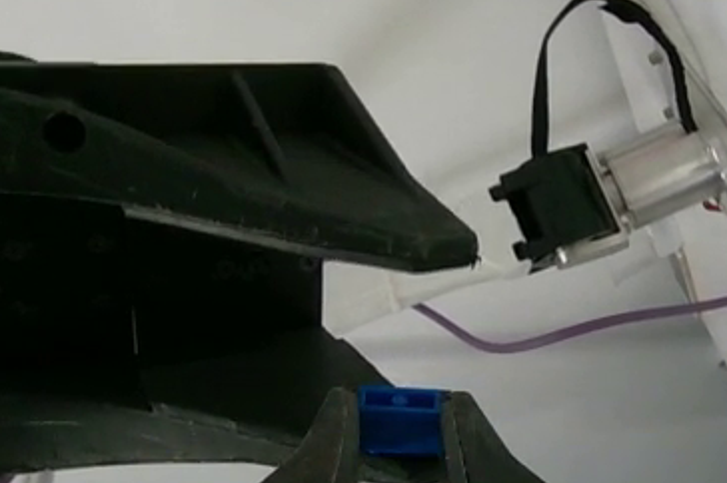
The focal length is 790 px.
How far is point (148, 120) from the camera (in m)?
0.176
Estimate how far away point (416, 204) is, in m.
0.143
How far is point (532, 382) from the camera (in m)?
1.279
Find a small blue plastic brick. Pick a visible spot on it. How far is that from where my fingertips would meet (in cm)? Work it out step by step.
Where the fingertips would meet: pixel (405, 397), depth ≈ 14.9 cm
Small blue plastic brick: pixel (398, 414), depth ≈ 13.4 cm
Ahead = object depth - fingertip depth = 13.4 - 14.9 = -1.5 cm
Right of the fingertips ≈ -0.1 cm
Down from the fingertips ≈ 0.1 cm
Total distance = √(ahead² + right² + down²) = √((-1.5)² + (-0.1)² + 0.1²) = 1.5 cm
